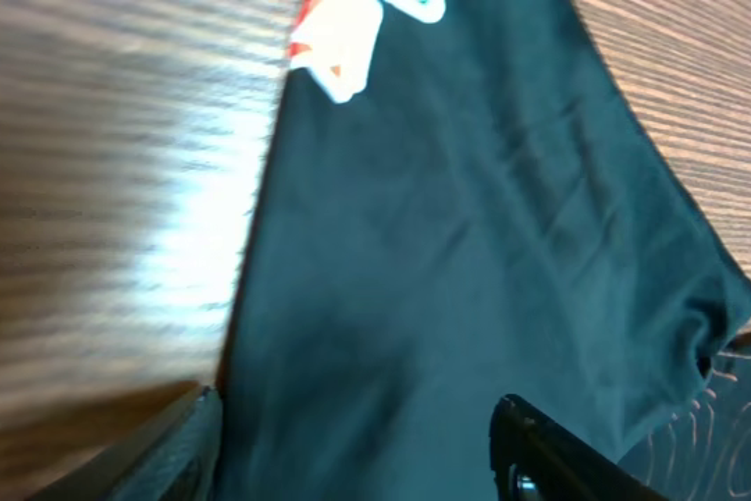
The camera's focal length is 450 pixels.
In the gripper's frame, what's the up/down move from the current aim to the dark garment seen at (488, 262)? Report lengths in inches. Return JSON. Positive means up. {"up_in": 0.4}
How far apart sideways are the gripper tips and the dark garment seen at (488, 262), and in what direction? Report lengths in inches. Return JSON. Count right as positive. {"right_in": 1.5}
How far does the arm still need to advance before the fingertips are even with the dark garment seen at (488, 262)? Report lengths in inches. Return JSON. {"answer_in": 1.8}
